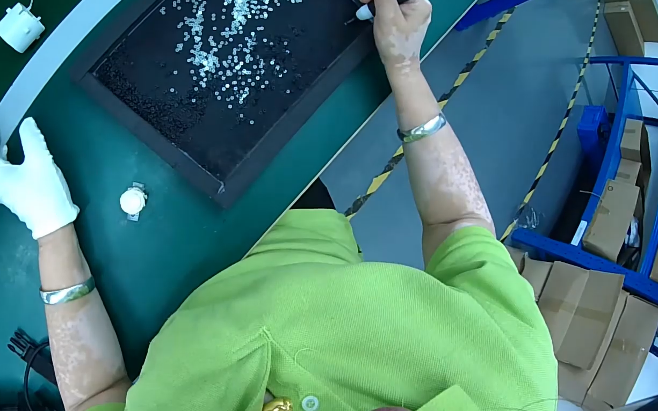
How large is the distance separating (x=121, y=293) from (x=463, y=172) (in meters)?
0.406

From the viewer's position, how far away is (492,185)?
155.3 cm

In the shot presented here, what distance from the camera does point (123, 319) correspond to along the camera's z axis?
12.00 inches

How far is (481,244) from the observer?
0.301 meters

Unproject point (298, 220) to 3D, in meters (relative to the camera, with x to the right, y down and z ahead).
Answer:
(-0.043, 0.022, 0.469)

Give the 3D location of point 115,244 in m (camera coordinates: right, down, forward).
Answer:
(-0.222, 0.038, 0.292)

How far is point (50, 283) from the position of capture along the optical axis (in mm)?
223

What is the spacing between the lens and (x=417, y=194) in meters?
0.382

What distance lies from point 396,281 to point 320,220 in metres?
0.254

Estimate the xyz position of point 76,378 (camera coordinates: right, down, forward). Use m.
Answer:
(-0.244, 0.169, 0.221)

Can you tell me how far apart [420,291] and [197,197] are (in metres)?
0.231

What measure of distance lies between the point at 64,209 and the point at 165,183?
0.106 m

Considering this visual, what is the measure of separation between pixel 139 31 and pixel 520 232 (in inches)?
80.10

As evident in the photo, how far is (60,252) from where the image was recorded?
22.6 cm

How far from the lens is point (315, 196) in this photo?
53.5 centimetres

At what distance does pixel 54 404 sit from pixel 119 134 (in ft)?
1.240

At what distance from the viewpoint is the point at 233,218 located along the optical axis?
34.0 centimetres

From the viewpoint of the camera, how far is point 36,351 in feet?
0.823
